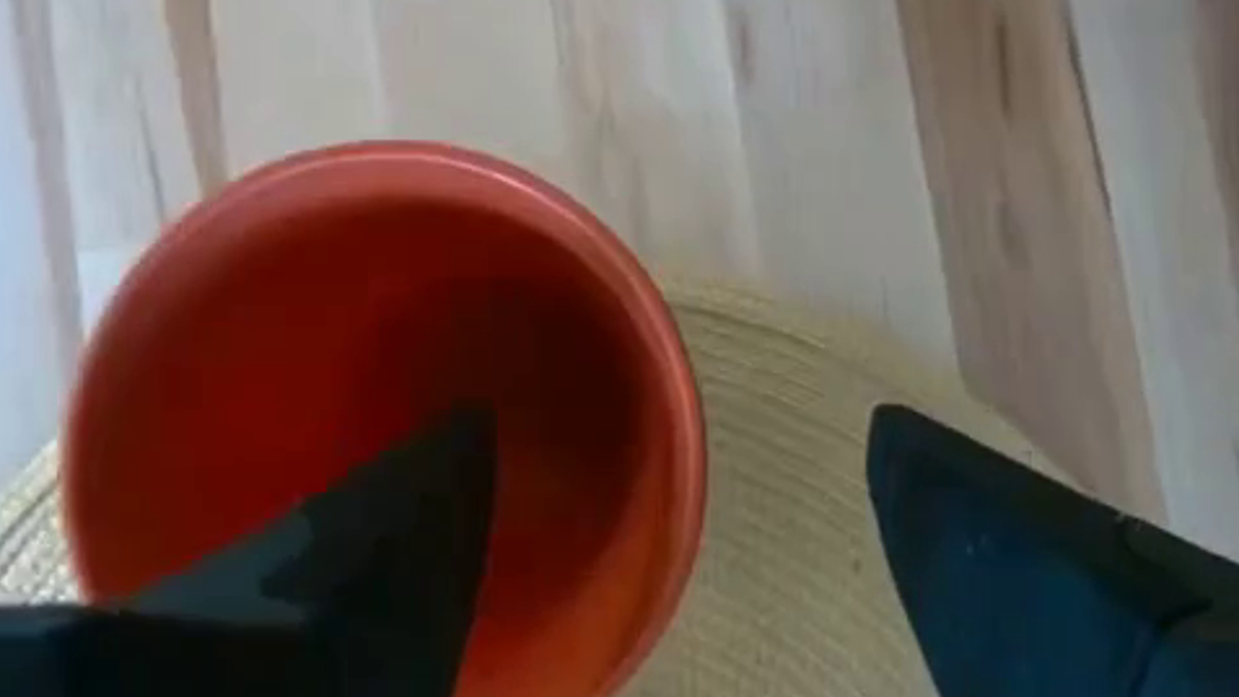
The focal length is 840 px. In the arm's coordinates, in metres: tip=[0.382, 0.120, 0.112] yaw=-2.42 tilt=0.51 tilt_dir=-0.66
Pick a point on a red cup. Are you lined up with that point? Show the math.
Red cup: at (229, 371)
Going straight down, the gripper lands at: (701, 450)
Offset right in the image: about -0.072 m
Offset up in the image: about 0.012 m
Image right, in the arm's axes = (cos(yaw), sin(yaw)) = (cos(-2.42), sin(-2.42)) = (-0.751, -0.661)
Image up, in the arm's axes = (-sin(yaw), cos(yaw)) = (0.661, -0.751)
Move = offset right * image right + offset up * image up = -0.072 * (-0.751, -0.661) + 0.012 * (0.661, -0.751) = (0.062, 0.039) m
New position = tip + move = (0.382, 0.120) + (0.062, 0.039) = (0.444, 0.159) m
Length of the move = sqrt(0.062^2 + 0.039^2) = 0.073 m
Lined up (within 0.02 m)? 0.073 >= 0.02, so no
